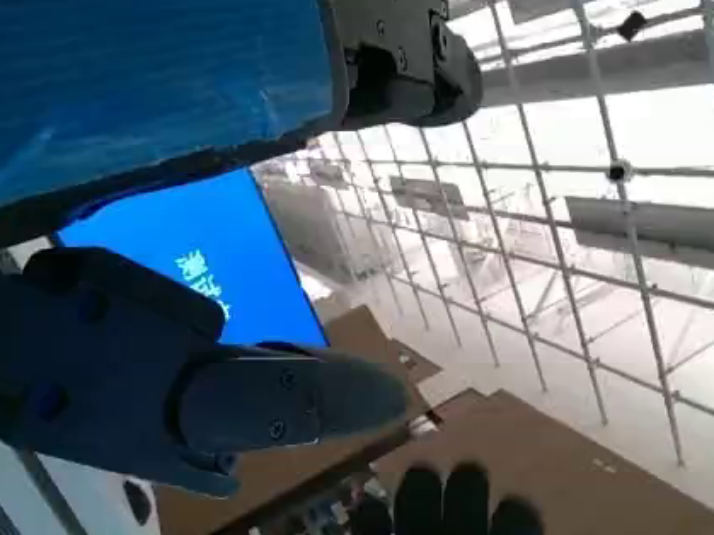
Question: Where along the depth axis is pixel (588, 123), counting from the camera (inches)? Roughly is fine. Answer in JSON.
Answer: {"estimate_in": 147}

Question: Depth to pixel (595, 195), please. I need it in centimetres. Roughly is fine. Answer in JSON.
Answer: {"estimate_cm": 386}

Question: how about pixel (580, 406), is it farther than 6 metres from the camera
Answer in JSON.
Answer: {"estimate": false}

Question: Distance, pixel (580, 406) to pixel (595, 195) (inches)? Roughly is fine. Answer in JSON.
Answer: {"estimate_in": 49}

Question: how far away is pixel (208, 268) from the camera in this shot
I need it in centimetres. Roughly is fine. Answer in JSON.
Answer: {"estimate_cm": 111}

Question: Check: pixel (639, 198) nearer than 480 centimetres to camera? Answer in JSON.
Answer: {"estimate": true}

